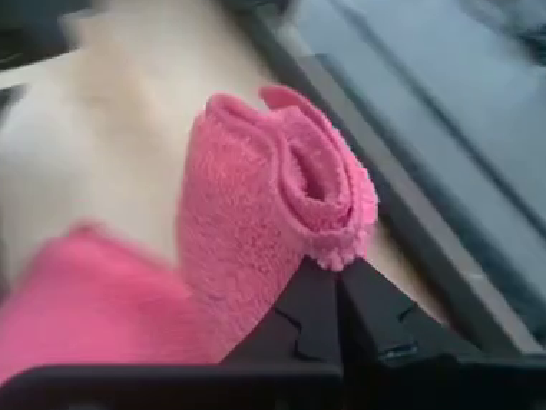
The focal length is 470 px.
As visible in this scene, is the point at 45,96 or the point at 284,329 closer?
the point at 284,329

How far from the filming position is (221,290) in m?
0.138

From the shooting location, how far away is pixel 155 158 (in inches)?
10.35

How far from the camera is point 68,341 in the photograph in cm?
19.4

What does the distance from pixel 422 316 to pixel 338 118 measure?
0.819 ft

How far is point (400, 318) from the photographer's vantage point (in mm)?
71

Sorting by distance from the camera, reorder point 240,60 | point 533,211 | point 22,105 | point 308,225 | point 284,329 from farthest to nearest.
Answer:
1. point 533,211
2. point 240,60
3. point 22,105
4. point 308,225
5. point 284,329

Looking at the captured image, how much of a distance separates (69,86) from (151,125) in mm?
53

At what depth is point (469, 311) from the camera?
0.843 ft

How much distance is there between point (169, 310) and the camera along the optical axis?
0.208 metres

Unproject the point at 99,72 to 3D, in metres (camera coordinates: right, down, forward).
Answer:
(-0.107, -0.082, 0.285)

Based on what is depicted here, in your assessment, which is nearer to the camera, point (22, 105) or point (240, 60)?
point (22, 105)

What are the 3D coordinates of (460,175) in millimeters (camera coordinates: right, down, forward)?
(684, -108, 1685)

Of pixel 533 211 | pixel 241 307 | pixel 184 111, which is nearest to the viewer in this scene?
pixel 241 307

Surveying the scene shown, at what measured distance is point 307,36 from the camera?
1.893m

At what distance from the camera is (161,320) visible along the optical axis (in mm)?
206

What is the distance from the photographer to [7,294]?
0.658ft

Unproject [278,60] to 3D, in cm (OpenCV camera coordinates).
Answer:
(0.4, -10.4, 33.3)

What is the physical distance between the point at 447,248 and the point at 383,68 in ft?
5.905

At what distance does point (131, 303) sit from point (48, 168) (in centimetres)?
8.8

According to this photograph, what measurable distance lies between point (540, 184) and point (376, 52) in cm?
85.3

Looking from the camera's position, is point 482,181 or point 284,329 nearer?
point 284,329

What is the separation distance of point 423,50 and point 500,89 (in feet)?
1.324
